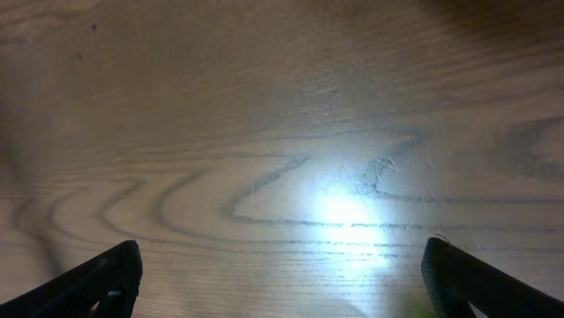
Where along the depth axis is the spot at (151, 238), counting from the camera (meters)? 0.336 m
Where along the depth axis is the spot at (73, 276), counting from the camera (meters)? 0.068 m
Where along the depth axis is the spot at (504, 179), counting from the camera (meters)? 0.190 m
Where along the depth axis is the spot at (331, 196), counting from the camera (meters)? 0.239 m
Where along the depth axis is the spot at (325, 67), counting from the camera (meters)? 0.212 m
